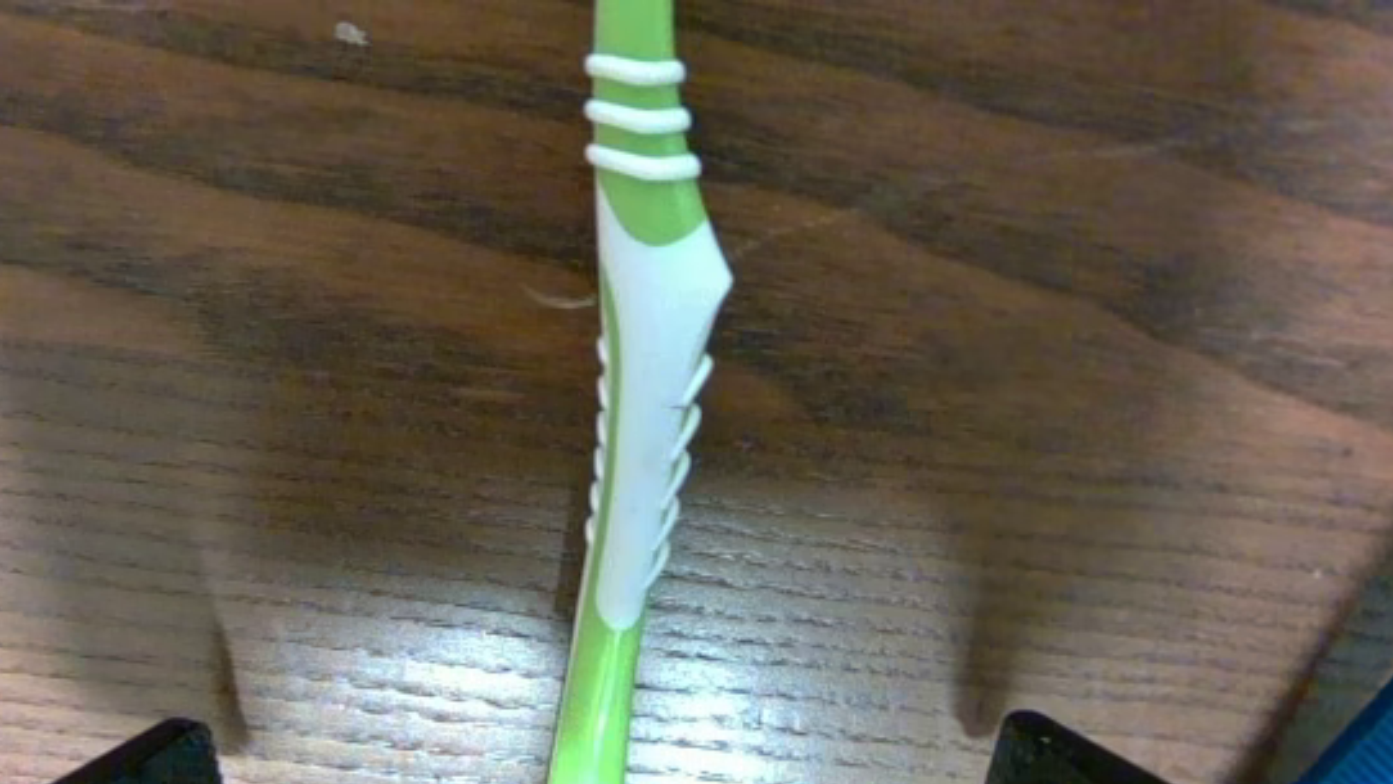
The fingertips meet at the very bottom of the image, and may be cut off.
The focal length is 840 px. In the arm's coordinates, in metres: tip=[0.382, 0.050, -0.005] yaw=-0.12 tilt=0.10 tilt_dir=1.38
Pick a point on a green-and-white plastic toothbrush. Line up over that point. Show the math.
Green-and-white plastic toothbrush: at (666, 281)
Spot straight below the gripper: (578, 758)
Offset right in the picture ≈ 0.008 m
Offset up in the picture ≈ 0.054 m
Picture right, in the arm's axes = (cos(yaw), sin(yaw)) = (cos(-0.12), sin(-0.12)) = (0.993, -0.120)
Picture up, in the arm's axes = (-sin(yaw), cos(yaw)) = (0.120, 0.993)
Move = offset right × picture right + offset up × picture up = 0.008 × (0.993, -0.120) + 0.054 × (0.120, 0.993) = (0.014, 0.053) m
New position = tip + move = (0.382, 0.050) + (0.014, 0.053) = (0.396, 0.103) m
Length of the move = √(0.014² + 0.053²) = 0.055 m
Lined up before moving (within 0.02 m)? 0.055 ≥ 0.02, so no
